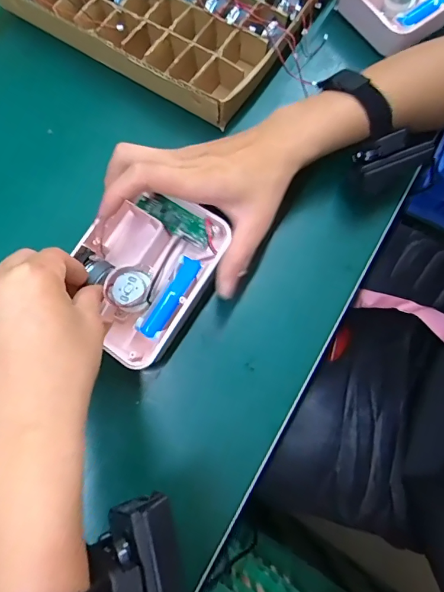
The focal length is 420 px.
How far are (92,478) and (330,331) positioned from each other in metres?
0.220

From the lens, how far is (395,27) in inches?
14.99

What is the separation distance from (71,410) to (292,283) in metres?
0.220

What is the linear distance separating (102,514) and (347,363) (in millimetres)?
351

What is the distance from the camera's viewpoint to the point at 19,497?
0.673 ft

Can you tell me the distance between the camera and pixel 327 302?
376 millimetres

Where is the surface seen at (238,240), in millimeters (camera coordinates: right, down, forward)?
(12, -44, 312)

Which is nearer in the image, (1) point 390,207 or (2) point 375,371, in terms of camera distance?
(1) point 390,207

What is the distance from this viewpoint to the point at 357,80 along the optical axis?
0.320m

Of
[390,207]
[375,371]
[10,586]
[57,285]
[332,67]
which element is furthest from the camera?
[375,371]

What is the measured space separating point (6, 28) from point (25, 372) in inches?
16.94

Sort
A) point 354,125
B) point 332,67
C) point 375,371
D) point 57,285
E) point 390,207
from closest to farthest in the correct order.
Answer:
point 57,285 → point 354,125 → point 390,207 → point 332,67 → point 375,371

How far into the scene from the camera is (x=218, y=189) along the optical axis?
11.70 inches

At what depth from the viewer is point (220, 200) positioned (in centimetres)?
30.0

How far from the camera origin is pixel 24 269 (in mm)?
226

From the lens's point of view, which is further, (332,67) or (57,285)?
(332,67)

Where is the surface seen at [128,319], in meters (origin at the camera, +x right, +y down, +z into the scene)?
(-0.076, 0.016, 0.344)

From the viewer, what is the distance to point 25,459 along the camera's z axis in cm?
20.8

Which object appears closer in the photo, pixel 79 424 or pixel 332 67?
pixel 79 424

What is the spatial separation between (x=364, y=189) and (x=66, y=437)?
29.8 cm

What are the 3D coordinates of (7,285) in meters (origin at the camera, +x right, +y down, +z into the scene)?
(-0.115, -0.007, 0.222)

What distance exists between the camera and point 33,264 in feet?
0.756

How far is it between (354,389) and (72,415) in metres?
0.401
